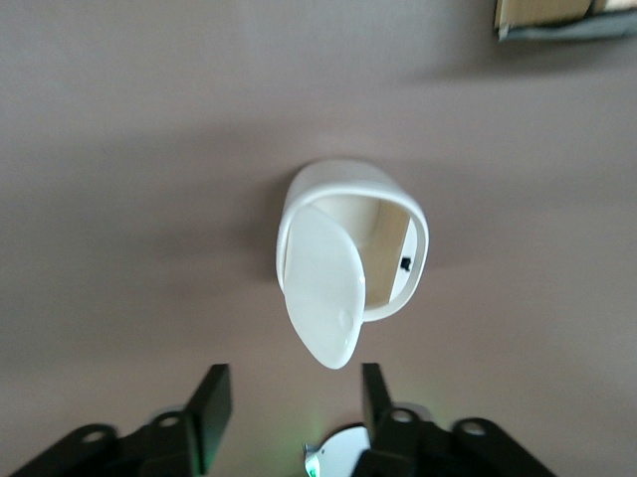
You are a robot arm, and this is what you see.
Estimate how far from the lens the point at (163,127) is.
Answer:
16.2 inches.
How far is the point at (17,203) from me, looking through this camera?
Answer:
17.3 inches.
What's the distance from my viewpoint to the point at (504,127)?
Answer:
16.9 inches.
